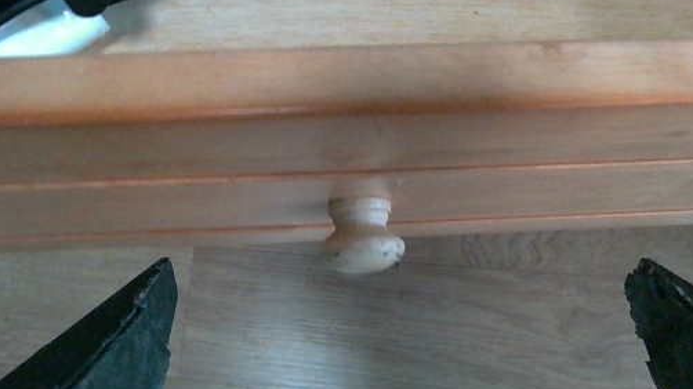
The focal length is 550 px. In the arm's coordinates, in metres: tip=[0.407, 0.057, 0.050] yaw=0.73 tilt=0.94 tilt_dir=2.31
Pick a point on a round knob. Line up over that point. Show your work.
Round knob: pixel (365, 232)
Where the gripper would land: (359, 362)
Gap right in the picture ≈ -0.004 m
Gap up in the picture ≈ 0.021 m
Picture right, in the arm's axes = (cos(yaw), sin(yaw)) = (cos(0.73), sin(0.73)) = (0.745, 0.667)
Picture up, in the arm's axes = (-sin(yaw), cos(yaw)) = (-0.667, 0.745)
Move = gap right * picture right + gap up * picture up = -0.004 * (0.745, 0.667) + 0.021 * (-0.667, 0.745) = (-0.017, 0.013) m
Target = tip + move = (0.407, 0.057) + (-0.017, 0.013) = (0.390, 0.070) m
Length of the move = sqrt((-0.017)^2 + 0.013^2) = 0.021 m
Lined up before moving (within 0.02 m)? 0.021 >= 0.02, so no
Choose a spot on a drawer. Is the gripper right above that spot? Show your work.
Drawer: pixel (348, 157)
Where the gripper would land: (359, 362)
Gap right in the picture ≈ -0.008 m
Gap up in the picture ≈ 0.029 m
Picture right, in the arm's axes = (cos(yaw), sin(yaw)) = (cos(0.73), sin(0.73)) = (0.745, 0.667)
Picture up, in the arm's axes = (-sin(yaw), cos(yaw)) = (-0.667, 0.745)
Move = gap right * picture right + gap up * picture up = -0.008 * (0.745, 0.667) + 0.029 * (-0.667, 0.745) = (-0.025, 0.016) m
Target = tip + move = (0.407, 0.057) + (-0.025, 0.016) = (0.382, 0.073) m
Length of the move = sqrt((-0.025)^2 + 0.016^2) = 0.030 m
Lined up (within 0.02 m)? 0.030 >= 0.02, so no
